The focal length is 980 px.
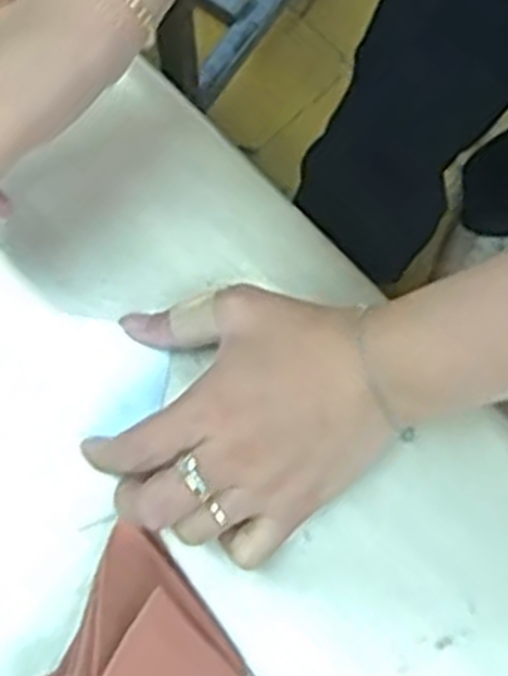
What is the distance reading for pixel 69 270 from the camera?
1.492 ft

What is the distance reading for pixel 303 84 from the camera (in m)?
1.230

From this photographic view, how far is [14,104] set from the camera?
35.9cm

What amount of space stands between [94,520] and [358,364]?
0.141 m

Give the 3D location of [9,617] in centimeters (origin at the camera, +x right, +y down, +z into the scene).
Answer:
(-10.8, 12.3, 43.2)

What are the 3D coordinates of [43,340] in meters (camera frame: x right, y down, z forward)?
(-0.098, 0.001, 0.451)

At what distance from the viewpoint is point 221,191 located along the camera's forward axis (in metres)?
0.460

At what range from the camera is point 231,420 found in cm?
39.6

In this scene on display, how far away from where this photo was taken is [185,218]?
0.460 m

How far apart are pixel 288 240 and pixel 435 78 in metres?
0.288

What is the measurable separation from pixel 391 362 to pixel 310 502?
0.075m

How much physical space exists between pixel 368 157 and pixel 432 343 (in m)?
0.402

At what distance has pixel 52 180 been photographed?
18.09 inches

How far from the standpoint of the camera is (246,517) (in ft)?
1.362

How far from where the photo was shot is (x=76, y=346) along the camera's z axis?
1.480 ft

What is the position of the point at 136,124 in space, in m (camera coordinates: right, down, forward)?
(-0.057, -0.103, 0.465)

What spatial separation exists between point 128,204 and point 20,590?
18.3 cm

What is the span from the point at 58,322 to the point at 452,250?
805 millimetres
